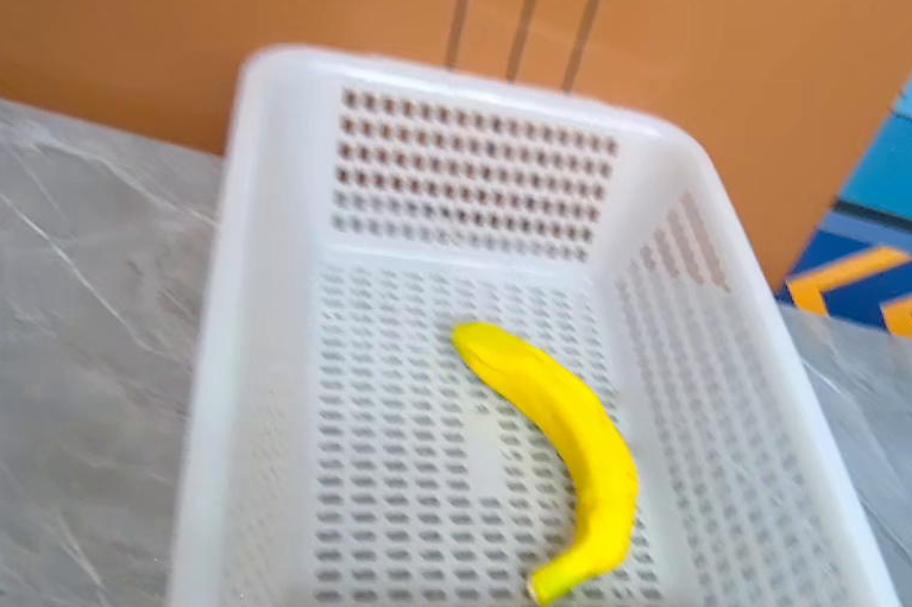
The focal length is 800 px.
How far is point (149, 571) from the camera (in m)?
0.343
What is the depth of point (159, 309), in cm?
42.7
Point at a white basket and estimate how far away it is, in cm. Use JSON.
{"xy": [434, 201], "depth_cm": 48.9}
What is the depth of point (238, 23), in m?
0.473
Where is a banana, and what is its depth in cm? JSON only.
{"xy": [505, 360], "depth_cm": 43.6}
